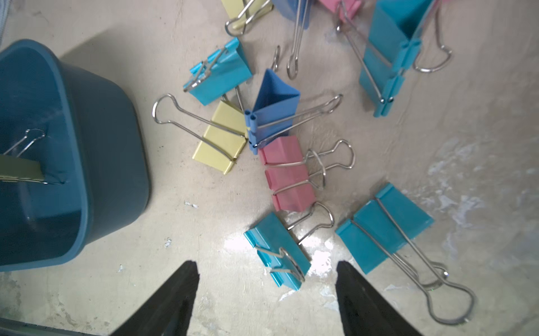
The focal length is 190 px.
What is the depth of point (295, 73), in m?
0.150
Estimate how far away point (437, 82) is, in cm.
12.4
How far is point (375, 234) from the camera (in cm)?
12.5
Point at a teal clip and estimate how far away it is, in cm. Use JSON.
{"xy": [277, 251], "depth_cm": 14.0}
